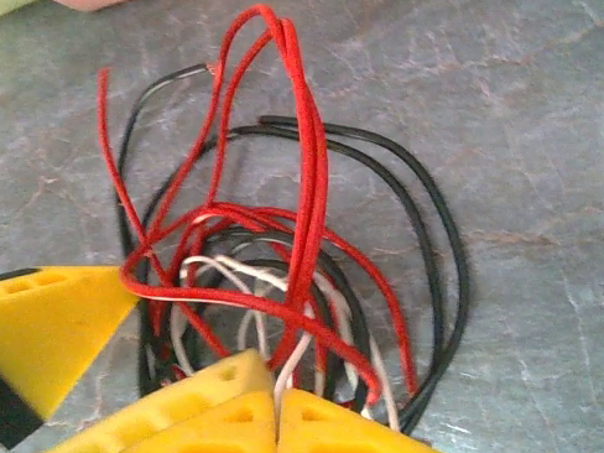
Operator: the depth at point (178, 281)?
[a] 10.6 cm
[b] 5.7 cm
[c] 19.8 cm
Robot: [c]
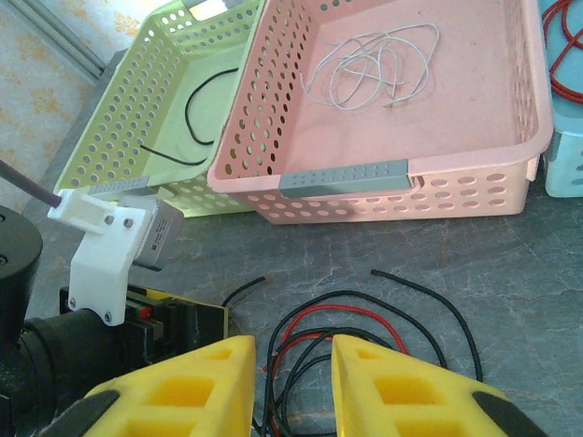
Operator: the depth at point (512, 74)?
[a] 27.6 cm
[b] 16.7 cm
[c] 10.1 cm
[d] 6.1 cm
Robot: [a]
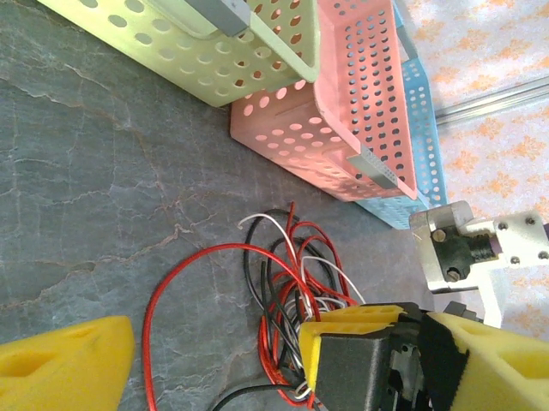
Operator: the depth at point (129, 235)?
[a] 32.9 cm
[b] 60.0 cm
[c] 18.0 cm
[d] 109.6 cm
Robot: [c]
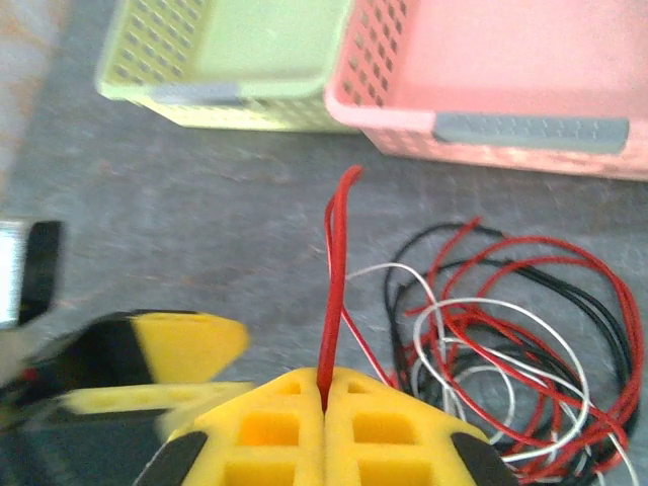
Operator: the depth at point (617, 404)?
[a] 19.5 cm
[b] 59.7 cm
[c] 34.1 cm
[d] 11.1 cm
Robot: [a]
